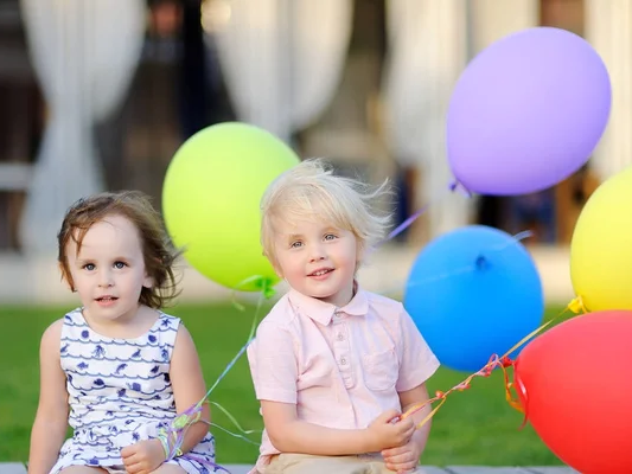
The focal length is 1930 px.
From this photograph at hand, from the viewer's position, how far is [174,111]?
1879 centimetres

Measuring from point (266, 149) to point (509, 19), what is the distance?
13021 mm

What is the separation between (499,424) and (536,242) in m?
11.7

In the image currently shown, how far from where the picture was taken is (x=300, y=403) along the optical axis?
3934 mm

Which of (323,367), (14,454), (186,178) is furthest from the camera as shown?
(14,454)

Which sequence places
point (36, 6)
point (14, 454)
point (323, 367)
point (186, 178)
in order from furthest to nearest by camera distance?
point (36, 6), point (14, 454), point (186, 178), point (323, 367)

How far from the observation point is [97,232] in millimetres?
4188

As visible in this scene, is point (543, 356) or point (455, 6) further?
point (455, 6)

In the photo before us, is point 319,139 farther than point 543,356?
Yes

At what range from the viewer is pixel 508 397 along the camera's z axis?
4.11 m

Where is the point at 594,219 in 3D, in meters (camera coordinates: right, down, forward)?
(0.67, -0.04, 4.63)

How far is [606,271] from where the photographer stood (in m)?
4.53

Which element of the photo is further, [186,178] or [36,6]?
[36,6]

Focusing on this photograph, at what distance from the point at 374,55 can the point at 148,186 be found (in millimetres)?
2593

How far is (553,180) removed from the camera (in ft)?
17.6

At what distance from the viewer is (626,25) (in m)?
18.0

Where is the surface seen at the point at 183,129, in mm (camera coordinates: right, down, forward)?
(-1280, -1034, 18544)

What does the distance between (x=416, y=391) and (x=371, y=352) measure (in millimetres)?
191

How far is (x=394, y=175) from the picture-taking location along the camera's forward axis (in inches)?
730

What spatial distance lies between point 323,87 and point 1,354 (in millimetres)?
7474

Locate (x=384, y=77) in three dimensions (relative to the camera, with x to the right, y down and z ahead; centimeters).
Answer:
(67, -155, 1868)

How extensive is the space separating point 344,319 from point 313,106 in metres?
13.8

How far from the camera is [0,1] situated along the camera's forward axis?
18.0m
